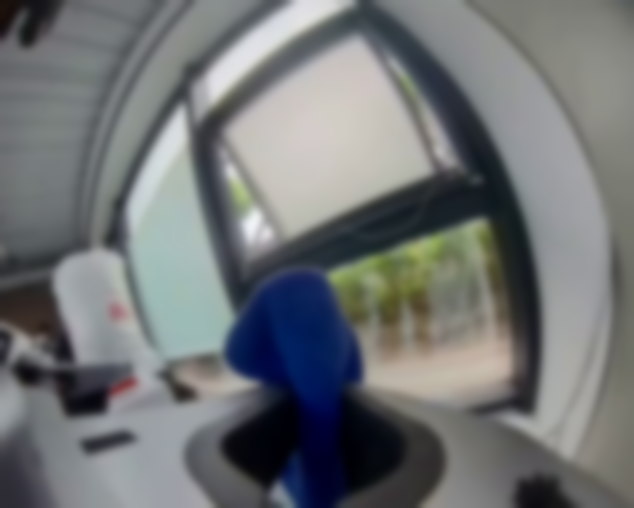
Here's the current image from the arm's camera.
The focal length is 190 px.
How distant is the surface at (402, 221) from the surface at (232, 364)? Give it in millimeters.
495 mm
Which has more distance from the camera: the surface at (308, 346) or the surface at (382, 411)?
the surface at (308, 346)
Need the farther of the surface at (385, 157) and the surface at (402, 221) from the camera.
the surface at (385, 157)
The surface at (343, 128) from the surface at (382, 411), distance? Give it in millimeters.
894 mm
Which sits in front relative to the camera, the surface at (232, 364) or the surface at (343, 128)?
the surface at (232, 364)
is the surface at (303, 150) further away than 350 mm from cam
yes
